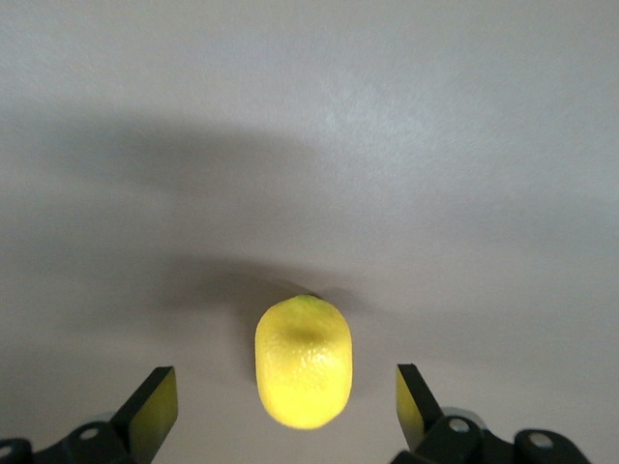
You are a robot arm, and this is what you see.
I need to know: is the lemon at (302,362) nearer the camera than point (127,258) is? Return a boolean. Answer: True
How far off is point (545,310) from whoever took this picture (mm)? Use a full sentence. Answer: The depth of point (545,310) is 258 mm.
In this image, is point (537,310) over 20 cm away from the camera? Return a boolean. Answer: True
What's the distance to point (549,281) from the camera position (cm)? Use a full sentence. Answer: The depth of point (549,281) is 25.2 cm.
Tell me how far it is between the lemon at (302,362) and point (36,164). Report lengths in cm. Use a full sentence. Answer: Taking depth into account, the lemon at (302,362) and point (36,164) are 19.2 cm apart.
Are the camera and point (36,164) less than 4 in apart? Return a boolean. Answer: False
